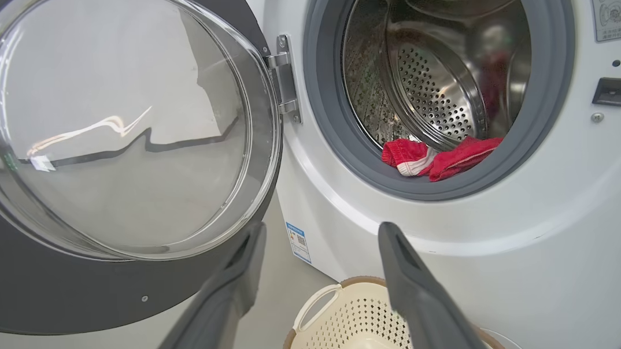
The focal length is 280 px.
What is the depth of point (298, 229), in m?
0.654
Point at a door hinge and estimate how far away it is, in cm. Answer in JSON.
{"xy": [278, 62], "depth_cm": 45.3}
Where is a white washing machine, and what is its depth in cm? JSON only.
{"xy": [291, 115], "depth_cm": 51.2}
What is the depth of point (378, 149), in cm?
49.5
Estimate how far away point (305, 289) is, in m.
0.654
